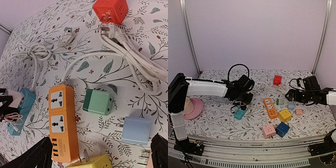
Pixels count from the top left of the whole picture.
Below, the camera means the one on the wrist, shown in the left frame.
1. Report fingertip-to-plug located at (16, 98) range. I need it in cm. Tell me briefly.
About 26.6 cm from the plug located at (16, 98).
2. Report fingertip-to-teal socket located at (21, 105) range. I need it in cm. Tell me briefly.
About 28.6 cm from the teal socket located at (21, 105).
